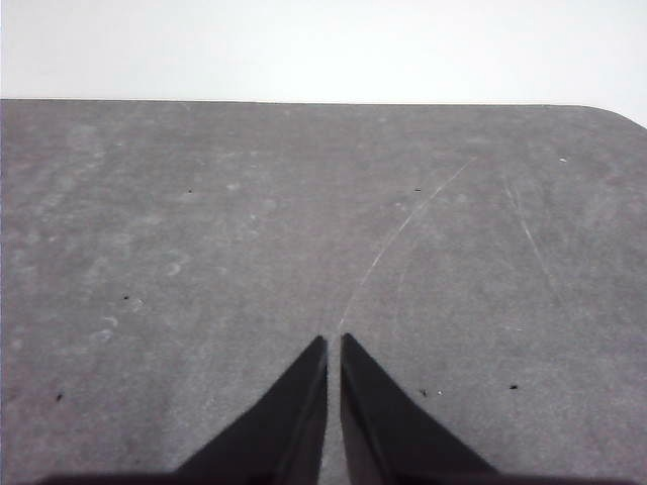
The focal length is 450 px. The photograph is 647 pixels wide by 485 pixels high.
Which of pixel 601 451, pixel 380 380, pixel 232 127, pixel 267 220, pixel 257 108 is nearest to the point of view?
pixel 380 380

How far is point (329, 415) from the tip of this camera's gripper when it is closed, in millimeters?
139

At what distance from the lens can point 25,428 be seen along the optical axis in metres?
0.228

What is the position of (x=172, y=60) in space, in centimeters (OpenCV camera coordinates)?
(-22.8, -26.0, 65.6)

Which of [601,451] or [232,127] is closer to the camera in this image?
[601,451]

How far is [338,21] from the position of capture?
2.114ft

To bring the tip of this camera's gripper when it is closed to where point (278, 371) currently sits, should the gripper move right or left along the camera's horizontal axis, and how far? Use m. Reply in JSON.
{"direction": "left", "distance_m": 0.032}

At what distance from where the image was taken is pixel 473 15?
2.134 feet

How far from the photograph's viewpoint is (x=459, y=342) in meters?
0.293

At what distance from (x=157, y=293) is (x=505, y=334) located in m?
0.238

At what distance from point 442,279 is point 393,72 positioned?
44.2 centimetres

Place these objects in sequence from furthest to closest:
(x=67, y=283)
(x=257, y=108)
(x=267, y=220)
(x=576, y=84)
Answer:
(x=576, y=84) > (x=257, y=108) > (x=267, y=220) > (x=67, y=283)

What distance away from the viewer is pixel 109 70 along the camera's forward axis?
657mm

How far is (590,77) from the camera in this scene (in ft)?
2.323

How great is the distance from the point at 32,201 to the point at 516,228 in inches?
17.29

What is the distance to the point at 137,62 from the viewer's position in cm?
65.4

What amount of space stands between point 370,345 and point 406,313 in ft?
0.134

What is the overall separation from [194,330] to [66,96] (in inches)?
21.83

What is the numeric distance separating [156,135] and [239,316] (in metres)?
0.353

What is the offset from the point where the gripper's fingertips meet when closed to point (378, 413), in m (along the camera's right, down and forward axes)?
(0.007, 0.001, -0.041)

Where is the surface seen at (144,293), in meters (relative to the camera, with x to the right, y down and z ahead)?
(-0.131, 0.037, 0.319)

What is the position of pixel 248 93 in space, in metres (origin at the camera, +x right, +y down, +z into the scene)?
(-0.126, -0.223, 0.688)

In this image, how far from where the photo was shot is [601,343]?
11.71 inches

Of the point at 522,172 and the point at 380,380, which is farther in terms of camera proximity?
the point at 522,172

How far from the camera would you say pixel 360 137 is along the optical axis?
588mm

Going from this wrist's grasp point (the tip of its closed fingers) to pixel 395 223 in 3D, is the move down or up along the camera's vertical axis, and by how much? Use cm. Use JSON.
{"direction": "up", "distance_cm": 4.5}

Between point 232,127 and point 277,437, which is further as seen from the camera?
point 232,127
